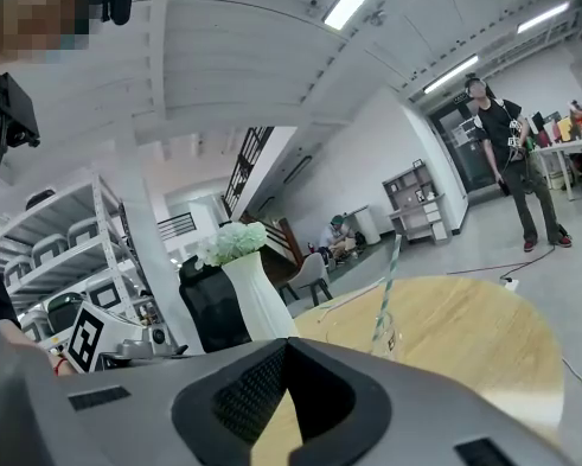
straight-line distance the straw near (x=388, y=287) to the spot at pixel (x=428, y=338) (cm) ... 15
the straw near (x=388, y=287) depth (cm) ... 20
the spot at pixel (x=165, y=294) to the spot at pixel (x=215, y=134) straight line (cm) ... 462
the spot at pixel (x=215, y=134) depth (cm) ... 441
depth to the spot at pixel (x=382, y=217) (cm) ... 347
the spot at pixel (x=445, y=216) z distance from camera (cm) ... 247
closer one (the spot at pixel (x=391, y=228), the spot at pixel (x=428, y=338)) ... spot at pixel (x=428, y=338)
spatial distance the spot at pixel (x=391, y=228) to the spot at pixel (x=445, y=216) (cm) ... 106
